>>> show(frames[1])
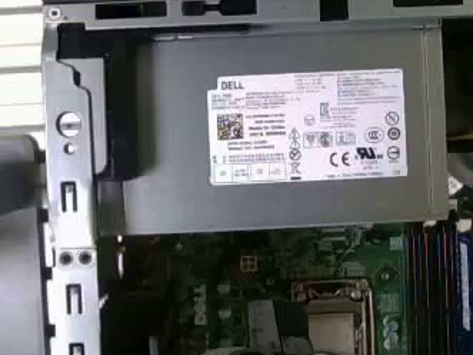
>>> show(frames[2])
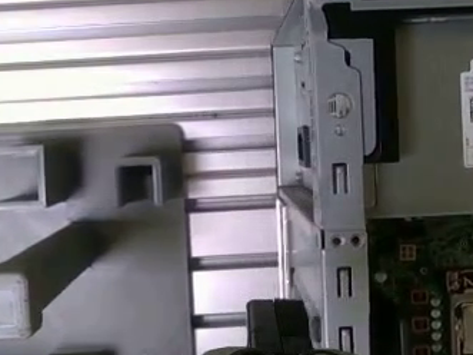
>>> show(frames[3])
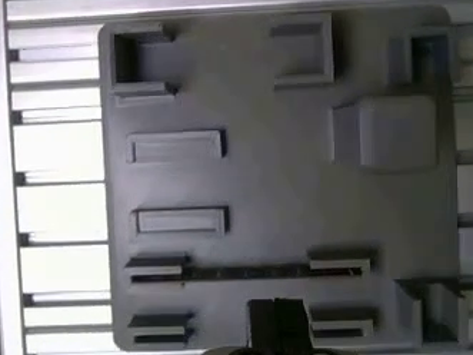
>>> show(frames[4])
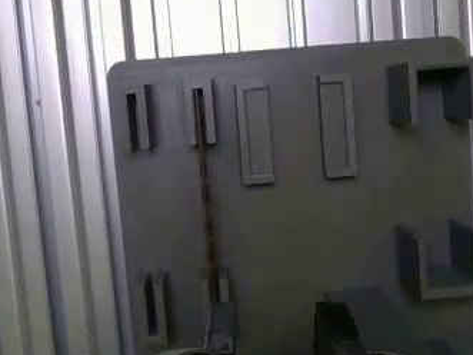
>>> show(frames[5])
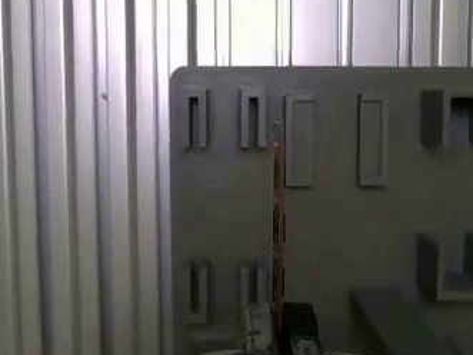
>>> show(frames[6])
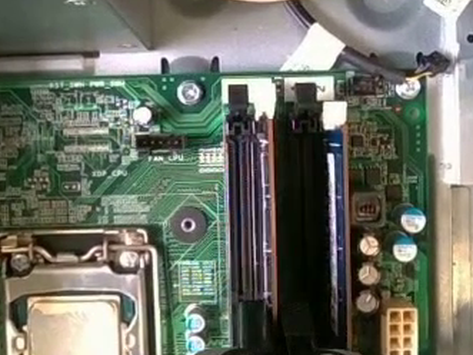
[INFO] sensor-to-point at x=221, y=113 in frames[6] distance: 7.3 in.
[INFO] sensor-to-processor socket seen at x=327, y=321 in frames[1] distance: 14.5 in.
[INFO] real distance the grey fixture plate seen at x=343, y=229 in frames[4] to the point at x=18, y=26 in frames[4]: 8.8 in.
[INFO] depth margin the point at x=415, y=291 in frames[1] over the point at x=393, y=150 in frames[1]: 5.7 in.
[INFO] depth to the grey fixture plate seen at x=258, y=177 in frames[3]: 13.7 in.
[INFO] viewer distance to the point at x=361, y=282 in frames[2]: 8.2 in.
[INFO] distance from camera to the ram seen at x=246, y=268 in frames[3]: 13.9 in.
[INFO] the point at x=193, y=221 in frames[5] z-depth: 14.4 in.
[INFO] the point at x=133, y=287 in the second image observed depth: 14.9 in.
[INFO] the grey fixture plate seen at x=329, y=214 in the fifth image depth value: 14.5 in.
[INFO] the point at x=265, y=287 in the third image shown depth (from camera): 13.9 in.
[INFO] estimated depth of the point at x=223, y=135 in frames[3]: 13.7 in.
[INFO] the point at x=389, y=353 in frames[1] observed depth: 14.8 in.
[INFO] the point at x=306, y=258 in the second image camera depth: 10.0 in.
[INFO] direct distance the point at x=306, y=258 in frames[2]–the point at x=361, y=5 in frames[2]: 4.4 in.
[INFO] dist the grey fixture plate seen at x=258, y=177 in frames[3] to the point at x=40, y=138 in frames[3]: 5.6 in.
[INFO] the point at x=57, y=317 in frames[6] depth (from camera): 7.3 in.
